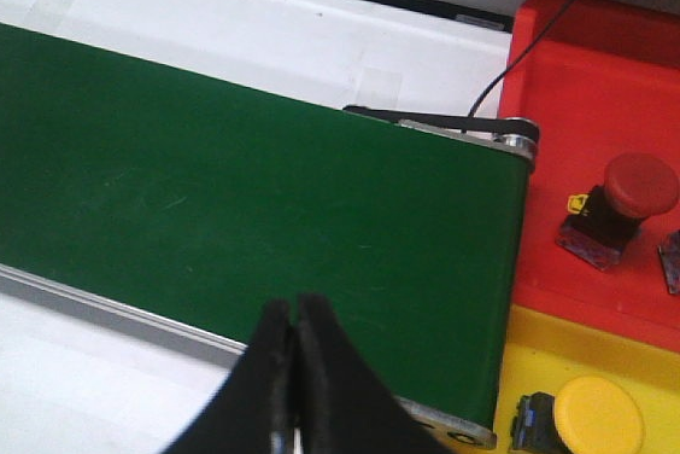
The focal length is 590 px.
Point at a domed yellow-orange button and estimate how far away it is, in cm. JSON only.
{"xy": [598, 419], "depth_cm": 25.6}
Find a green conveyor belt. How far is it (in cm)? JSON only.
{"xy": [182, 196], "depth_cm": 32.4}
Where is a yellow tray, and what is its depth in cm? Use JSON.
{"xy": [550, 350], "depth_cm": 34.2}
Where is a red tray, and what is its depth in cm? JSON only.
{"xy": [598, 85], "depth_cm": 44.0}
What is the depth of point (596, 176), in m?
0.40
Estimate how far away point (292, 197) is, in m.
0.32
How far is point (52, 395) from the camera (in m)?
0.34
